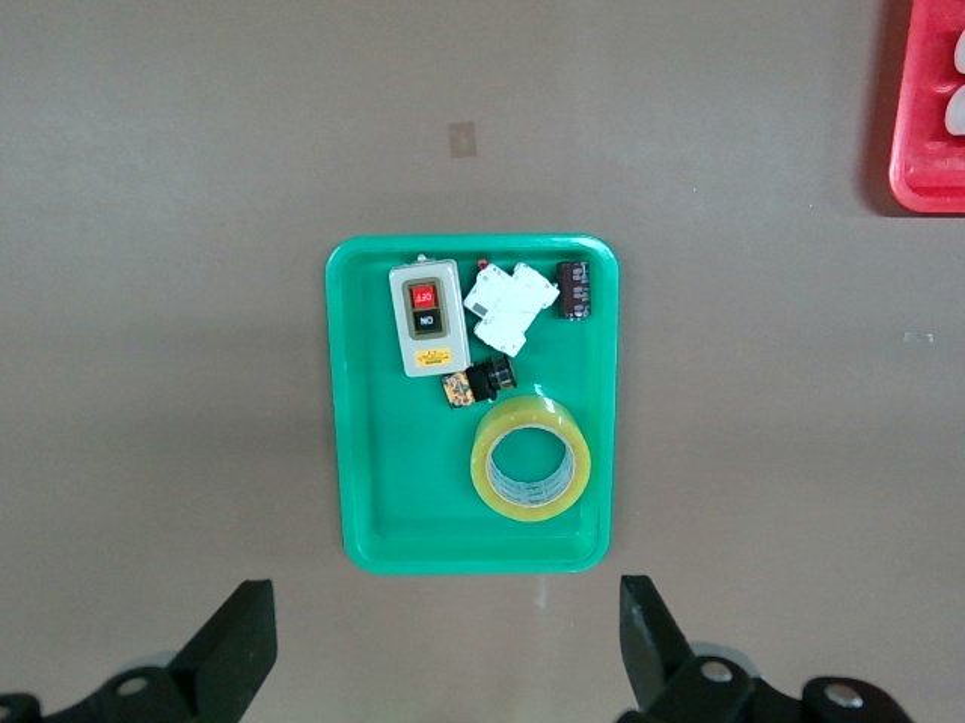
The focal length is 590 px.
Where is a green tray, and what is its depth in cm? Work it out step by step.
Position in the image: (416, 518)
Endpoints: (472, 235), (472, 571)
Span in pixels = 571 − 235 = 336 px
True span ≈ 32.9 cm
Distance = focal length × true span / span in pixels = 590 × 32.9 / 336 = 57.8 cm
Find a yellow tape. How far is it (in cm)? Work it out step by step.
Position in the image: (540, 500)
Endpoints: (530, 396), (530, 521)
Span in pixels = 521 − 396 = 125 px
True span ≈ 11.8 cm
Distance = focal length × true span / span in pixels = 590 × 11.8 / 125 = 55.7 cm
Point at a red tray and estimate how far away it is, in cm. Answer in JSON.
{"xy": [926, 173], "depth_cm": 52.7}
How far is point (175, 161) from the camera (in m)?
0.526
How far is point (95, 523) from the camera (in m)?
0.604
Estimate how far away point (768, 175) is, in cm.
53.0
